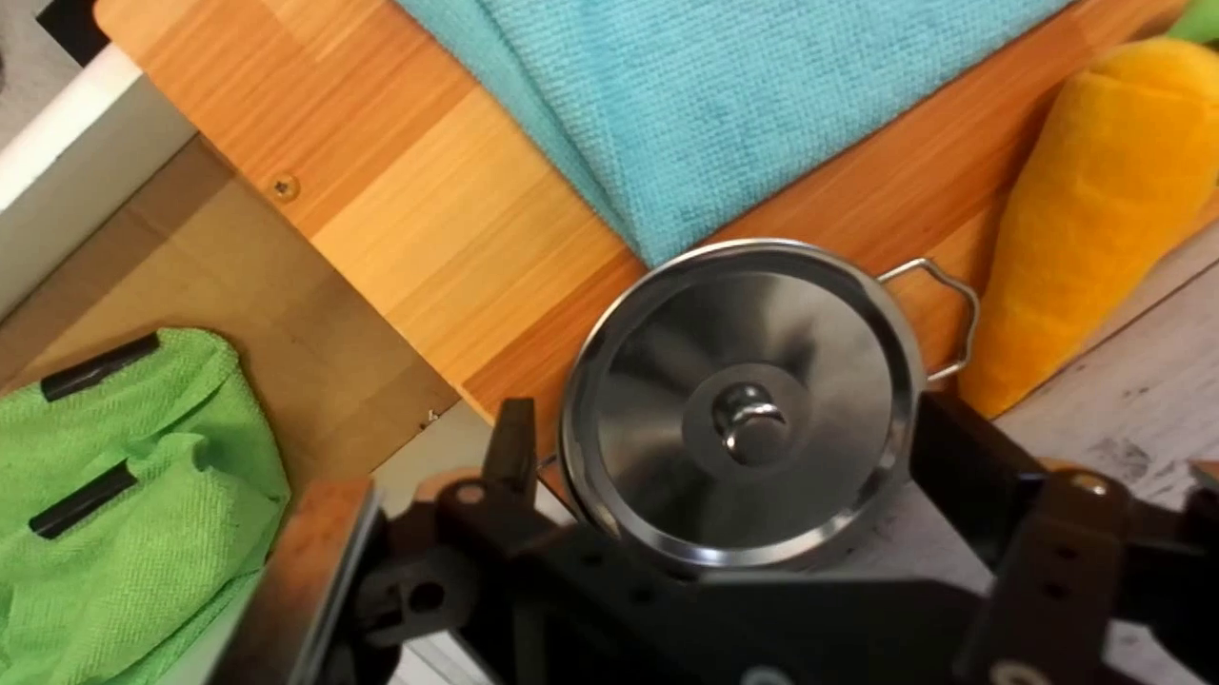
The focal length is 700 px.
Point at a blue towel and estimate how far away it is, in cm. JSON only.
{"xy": [683, 101], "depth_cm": 18.7}
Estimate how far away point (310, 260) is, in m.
0.298
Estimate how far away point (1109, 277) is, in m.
0.190
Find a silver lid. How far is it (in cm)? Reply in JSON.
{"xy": [747, 379], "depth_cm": 20.9}
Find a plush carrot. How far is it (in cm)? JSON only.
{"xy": [1115, 186], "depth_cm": 18.3}
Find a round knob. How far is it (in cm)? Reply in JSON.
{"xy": [750, 424], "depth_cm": 21.1}
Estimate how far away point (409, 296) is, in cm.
21.1
